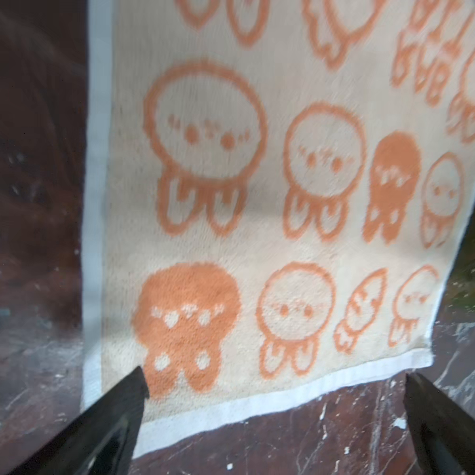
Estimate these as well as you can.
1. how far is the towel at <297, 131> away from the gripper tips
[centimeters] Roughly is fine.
11
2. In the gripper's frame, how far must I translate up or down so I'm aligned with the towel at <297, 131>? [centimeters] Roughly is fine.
up: 7
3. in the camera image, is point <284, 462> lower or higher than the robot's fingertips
lower
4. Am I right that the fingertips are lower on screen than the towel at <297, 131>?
yes
